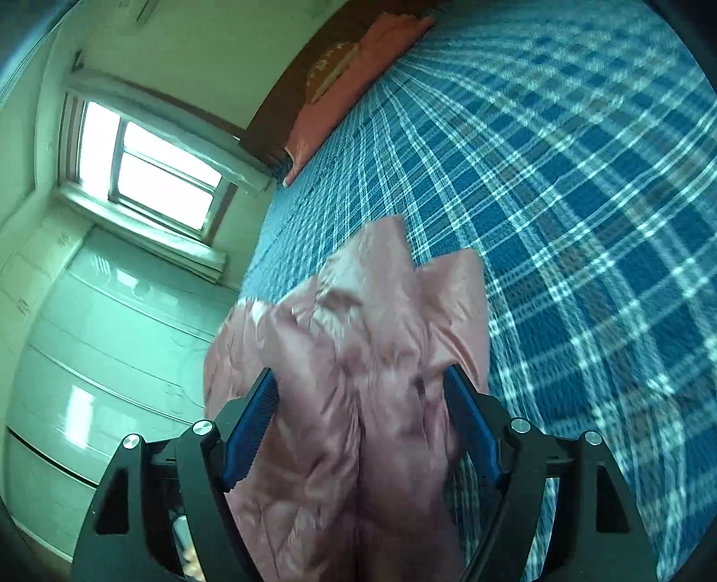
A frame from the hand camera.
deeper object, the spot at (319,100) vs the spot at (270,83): The spot at (270,83).
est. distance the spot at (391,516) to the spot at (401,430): 4.2 cm.
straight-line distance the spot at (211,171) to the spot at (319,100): 130.2 cm.
